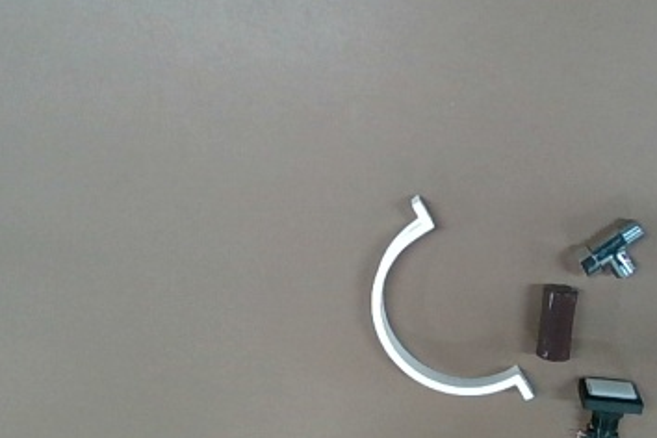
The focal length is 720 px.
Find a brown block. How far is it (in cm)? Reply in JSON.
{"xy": [553, 323], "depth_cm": 60.4}
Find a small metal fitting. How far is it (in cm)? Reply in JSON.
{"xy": [617, 251], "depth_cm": 59.8}
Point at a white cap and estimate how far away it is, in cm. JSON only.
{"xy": [609, 405], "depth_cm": 60.7}
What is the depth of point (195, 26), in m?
0.60
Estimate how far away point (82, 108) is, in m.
0.62
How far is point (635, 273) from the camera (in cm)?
61.9
